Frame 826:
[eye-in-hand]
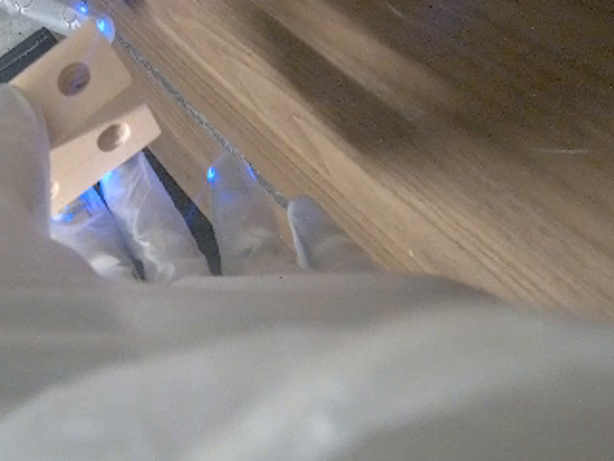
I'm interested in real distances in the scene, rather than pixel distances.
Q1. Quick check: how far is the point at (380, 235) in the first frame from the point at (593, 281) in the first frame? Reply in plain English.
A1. Taking depth into account, the point at (380, 235) in the first frame and the point at (593, 281) in the first frame are 10.1 cm apart.

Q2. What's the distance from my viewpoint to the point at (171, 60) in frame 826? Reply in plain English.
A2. The depth at the point at (171, 60) in frame 826 is 34.0 cm.

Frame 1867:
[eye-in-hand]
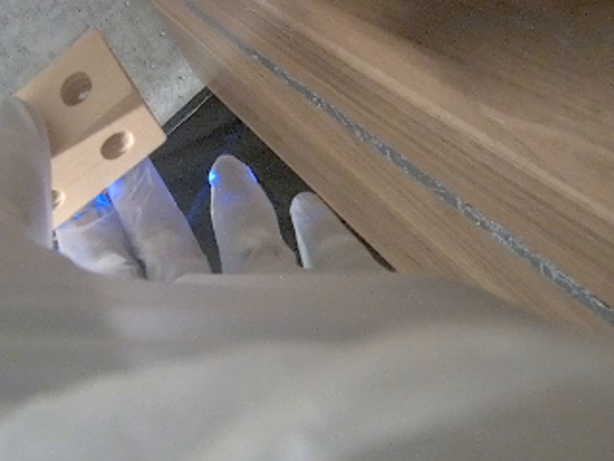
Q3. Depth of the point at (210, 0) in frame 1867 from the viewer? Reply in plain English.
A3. By my estimate, the point at (210, 0) in frame 1867 is 45.7 cm from the camera.

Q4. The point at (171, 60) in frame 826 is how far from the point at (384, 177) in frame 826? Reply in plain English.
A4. Measured in 3D, the distance from the point at (384, 177) in frame 826 to the point at (171, 60) in frame 826 is 21.5 cm.

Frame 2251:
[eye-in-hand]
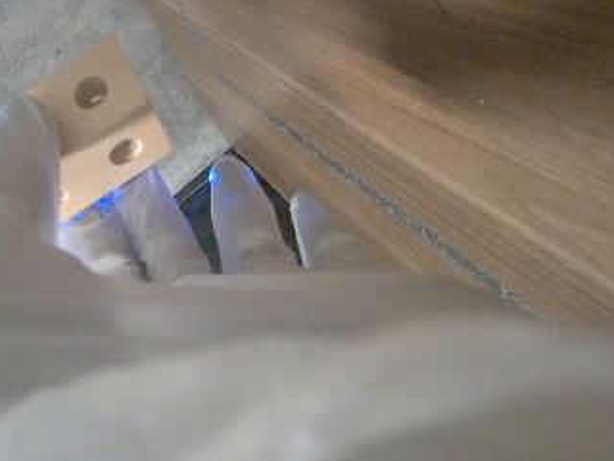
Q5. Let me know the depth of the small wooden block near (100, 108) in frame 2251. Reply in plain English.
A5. The estimated depth of the small wooden block near (100, 108) in frame 2251 from the camera is 12.5 cm.

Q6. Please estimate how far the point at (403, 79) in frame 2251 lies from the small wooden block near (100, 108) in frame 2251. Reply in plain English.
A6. The actual distance between the point at (403, 79) in frame 2251 and the small wooden block near (100, 108) in frame 2251 is close to 16.8 cm.

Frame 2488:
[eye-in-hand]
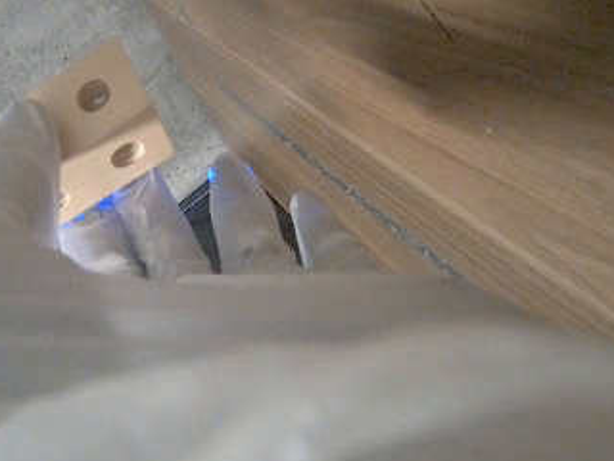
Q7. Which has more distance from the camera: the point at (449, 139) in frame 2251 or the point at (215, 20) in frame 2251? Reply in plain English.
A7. Depth comparison of the point at (215, 20) in frame 2251 and the point at (449, 139) in frame 2251: the farther is the point at (215, 20) in frame 2251.

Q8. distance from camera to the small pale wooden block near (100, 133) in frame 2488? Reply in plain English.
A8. The estimated depth of the small pale wooden block near (100, 133) in frame 2488 from the camera is 12.3 cm.

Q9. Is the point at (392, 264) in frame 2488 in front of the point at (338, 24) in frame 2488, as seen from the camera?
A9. no

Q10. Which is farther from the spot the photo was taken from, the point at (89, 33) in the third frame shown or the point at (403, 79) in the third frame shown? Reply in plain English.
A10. Checking the point at (89, 33) in the third frame shown against the point at (403, 79) in the third frame shown, the farther from the camera turns out to be the point at (89, 33) in the third frame shown.

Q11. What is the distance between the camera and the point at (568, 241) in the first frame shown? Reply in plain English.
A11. Measured from the camera, the point at (568, 241) in the first frame shown is 17.0 cm away.

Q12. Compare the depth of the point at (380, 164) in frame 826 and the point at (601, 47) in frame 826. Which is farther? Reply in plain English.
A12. Measured from the camera, the farther of the point at (380, 164) in frame 826 and the point at (601, 47) in frame 826 is the point at (380, 164) in frame 826.

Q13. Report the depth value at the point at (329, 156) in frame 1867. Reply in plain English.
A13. The depth at the point at (329, 156) in frame 1867 is 49.1 cm.

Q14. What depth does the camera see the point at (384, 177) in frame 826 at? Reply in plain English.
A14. From the lens, the point at (384, 177) in frame 826 is about 22.3 cm away.

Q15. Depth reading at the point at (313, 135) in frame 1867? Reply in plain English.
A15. The point at (313, 135) in frame 1867 lies at roughly 48.5 cm from the camera.

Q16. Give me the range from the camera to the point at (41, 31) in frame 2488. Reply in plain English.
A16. The distance from the camera to the point at (41, 31) in frame 2488 is 58.0 cm.

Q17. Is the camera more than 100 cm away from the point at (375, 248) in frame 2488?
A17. no

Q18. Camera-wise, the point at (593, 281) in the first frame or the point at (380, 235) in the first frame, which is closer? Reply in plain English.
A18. Comparing how far the point at (593, 281) in the first frame and the point at (380, 235) in the first frame are from the camera, the nearer is the point at (593, 281) in the first frame.

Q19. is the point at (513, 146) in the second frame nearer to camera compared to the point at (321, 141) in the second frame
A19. yes

